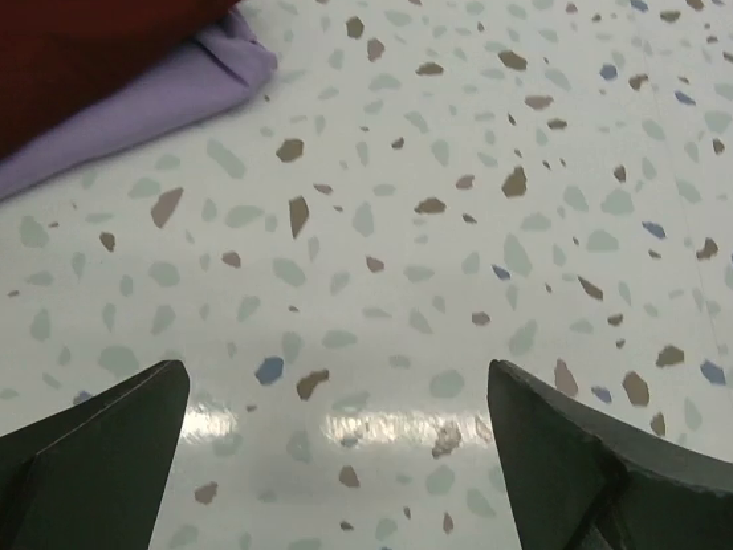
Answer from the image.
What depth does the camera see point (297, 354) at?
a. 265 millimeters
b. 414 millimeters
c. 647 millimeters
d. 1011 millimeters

a

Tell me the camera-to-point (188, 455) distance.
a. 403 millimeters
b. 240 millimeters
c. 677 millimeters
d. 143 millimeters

b

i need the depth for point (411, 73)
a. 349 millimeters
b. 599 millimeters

a

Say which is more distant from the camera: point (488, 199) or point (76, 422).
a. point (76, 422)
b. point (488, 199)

b

